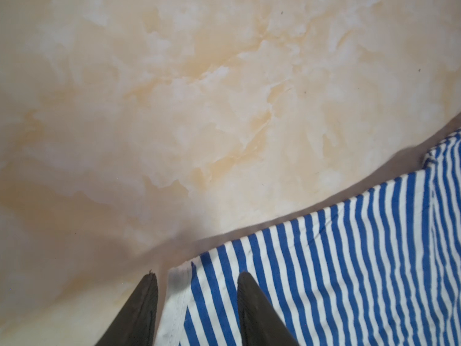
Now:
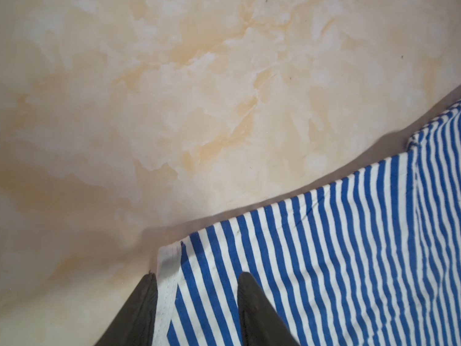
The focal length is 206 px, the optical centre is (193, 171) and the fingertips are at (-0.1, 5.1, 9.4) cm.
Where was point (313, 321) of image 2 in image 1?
[325, 343]
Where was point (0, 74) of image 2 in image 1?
[7, 89]
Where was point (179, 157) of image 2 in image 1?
[190, 174]
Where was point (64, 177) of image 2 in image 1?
[72, 194]
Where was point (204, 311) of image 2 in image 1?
[213, 333]
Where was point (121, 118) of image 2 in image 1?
[131, 134]
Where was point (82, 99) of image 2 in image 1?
[92, 114]
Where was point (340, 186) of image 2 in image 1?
[354, 204]
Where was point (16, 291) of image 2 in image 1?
[20, 311]
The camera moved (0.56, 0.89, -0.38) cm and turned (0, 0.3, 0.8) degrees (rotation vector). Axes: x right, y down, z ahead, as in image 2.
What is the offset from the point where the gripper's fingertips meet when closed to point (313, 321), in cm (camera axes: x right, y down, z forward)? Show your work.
In image 1: (325, 343)
Lens distortion: small, but non-square pixels can throw off triangulation
Estimated depth ≈ 14.0 cm
Right of the camera ≈ 8.2 cm
Down from the camera ≈ 9.6 cm
Offset = (right, down, depth) − fingertips = (8.2, 9.6, 14.0) − (-0.1, 5.1, 9.4) = (8.3, 4.5, 4.6) cm
Between the fingers? no
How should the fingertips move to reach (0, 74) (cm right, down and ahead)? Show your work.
In image 1: (7, 89)
Lens distortion: small
Corrected for the turn = (7, 89) rotated by (0, -0.3, -0.8) degrees = (4, 91)
Disparity in y = 91 − 74 = 17 px
Pixels from centre = 91 − 171 = -80 px
Depth = (focal length × move down − pixels from centre × move ahead) / disparity = (206 × 0.89 − (-80) × (-0.38)) / 17 = (183.34 − 30.4) / 17 = 152.94 / 17 = 9.0 cm
Right of the camera ≈ -8.5 cm
Down from the camera ≈ -4.0 cm
Offset = (right, down, depth) − fingertips = (-8.5, -4.0, 9.0) − (-0.1, 5.1, 9.4) = (-8.4, -9.1, -0.4) cm
Between the fingers? no
